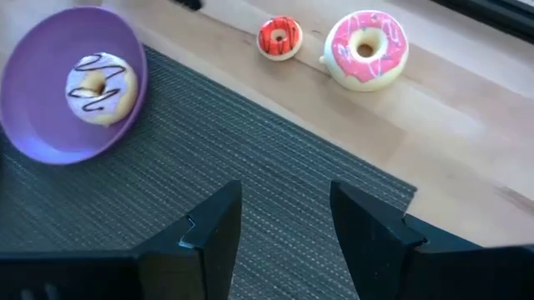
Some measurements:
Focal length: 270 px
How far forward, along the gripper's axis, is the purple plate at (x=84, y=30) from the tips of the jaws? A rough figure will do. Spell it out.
Eleven inches.
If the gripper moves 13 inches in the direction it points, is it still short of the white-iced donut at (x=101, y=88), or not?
No.
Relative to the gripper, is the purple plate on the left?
Yes.
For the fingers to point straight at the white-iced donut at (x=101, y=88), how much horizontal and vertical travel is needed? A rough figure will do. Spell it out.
Left: eight inches / up: zero inches.
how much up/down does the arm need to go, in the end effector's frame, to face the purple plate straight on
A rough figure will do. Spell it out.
Up: three inches.
